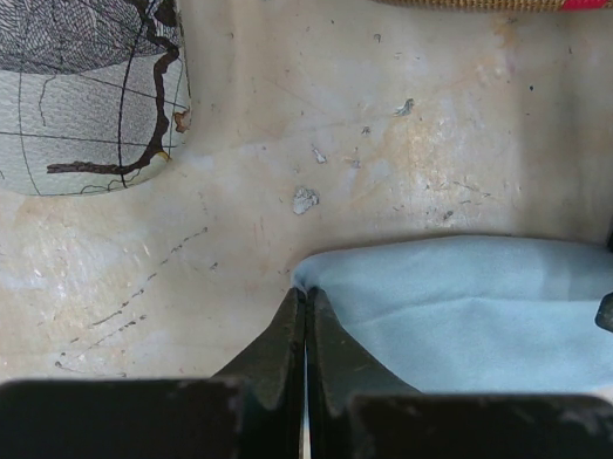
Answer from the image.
<question>Of the surface at (29, 440) and the surface at (311, 129), which sits deeper in the scene?</question>
<answer>the surface at (311, 129)</answer>
<question>Which is the more faraway one, the surface at (148, 68) or the surface at (107, 312)?</question>
<answer>the surface at (107, 312)</answer>
<question>Give the depth of the surface at (464, 240) relative to the camera.</question>
<answer>15.2 centimeters</answer>
<question>From where this photo was taken, how far away is the surface at (101, 150)?</question>
<answer>11.0 centimeters</answer>
<question>Find the depth of the surface at (588, 139).</question>
<answer>15.2 centimeters</answer>
